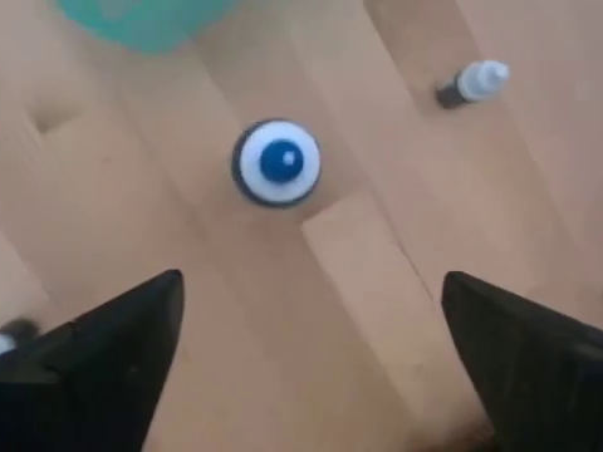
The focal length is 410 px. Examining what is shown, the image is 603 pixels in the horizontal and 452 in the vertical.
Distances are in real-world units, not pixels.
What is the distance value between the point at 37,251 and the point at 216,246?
10.0cm

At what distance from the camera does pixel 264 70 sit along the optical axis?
0.23m

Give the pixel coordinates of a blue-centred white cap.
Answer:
(279, 160)

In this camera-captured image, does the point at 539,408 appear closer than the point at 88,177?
Yes

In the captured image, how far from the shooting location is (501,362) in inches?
3.45

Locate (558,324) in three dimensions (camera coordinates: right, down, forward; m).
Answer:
(0.046, 0.018, 0.076)

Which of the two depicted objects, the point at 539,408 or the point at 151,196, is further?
the point at 151,196

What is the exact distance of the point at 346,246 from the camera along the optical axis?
0.24 meters

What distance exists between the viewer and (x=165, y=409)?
23.3 cm

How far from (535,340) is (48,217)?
9.17 inches

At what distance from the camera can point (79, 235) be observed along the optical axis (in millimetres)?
221

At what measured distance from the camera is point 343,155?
23.8 cm

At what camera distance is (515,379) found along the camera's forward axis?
84 mm

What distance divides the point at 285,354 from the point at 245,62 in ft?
0.56

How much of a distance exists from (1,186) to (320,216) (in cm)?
17.8

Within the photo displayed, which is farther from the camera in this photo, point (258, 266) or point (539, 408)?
point (258, 266)

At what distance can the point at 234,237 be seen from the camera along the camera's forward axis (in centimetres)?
23.2

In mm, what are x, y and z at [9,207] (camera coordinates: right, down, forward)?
(-161, -10, 215)
